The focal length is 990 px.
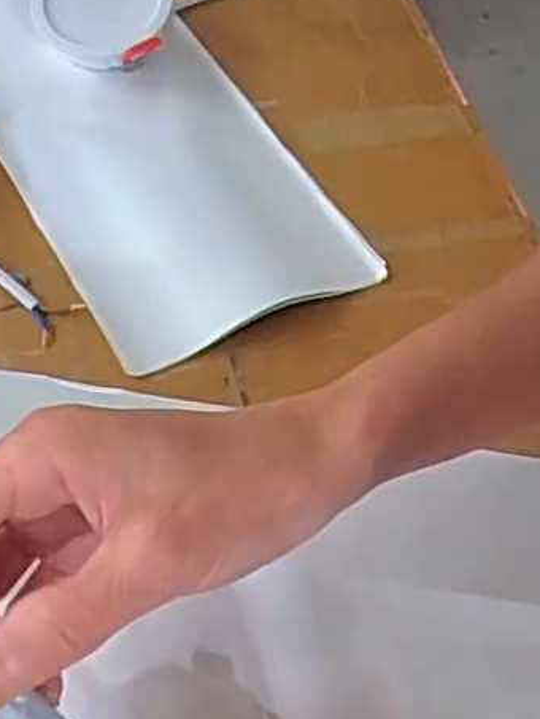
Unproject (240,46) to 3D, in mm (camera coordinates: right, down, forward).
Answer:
(-16, -173, 532)

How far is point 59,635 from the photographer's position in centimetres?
24.9

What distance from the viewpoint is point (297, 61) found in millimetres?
533

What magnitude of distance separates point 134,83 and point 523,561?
306 millimetres

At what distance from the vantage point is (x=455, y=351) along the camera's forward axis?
31.3 cm

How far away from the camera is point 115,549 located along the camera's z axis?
0.25 m

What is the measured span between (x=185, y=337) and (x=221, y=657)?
0.427 feet

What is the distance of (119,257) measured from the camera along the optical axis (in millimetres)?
429

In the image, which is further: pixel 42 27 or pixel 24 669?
pixel 42 27

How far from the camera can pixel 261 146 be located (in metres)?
0.48

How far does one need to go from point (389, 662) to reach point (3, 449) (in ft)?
0.50

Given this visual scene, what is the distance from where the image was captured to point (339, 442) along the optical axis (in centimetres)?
28.6

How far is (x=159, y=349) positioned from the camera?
402mm

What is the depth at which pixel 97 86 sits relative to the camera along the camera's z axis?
0.50 metres

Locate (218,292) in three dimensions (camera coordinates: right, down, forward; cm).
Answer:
(-2.2, -2.8, 41.5)

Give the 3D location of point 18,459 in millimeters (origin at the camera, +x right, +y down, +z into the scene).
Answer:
(-66, 26, 259)

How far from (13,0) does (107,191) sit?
145mm

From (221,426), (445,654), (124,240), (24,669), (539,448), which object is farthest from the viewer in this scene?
(124,240)

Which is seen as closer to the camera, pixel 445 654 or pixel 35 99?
pixel 445 654

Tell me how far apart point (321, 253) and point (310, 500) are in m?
0.18

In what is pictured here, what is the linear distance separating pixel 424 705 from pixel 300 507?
0.10 meters

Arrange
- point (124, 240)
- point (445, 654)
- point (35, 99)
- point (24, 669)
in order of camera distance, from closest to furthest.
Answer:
1. point (24, 669)
2. point (445, 654)
3. point (124, 240)
4. point (35, 99)

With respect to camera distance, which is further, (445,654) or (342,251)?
(342,251)
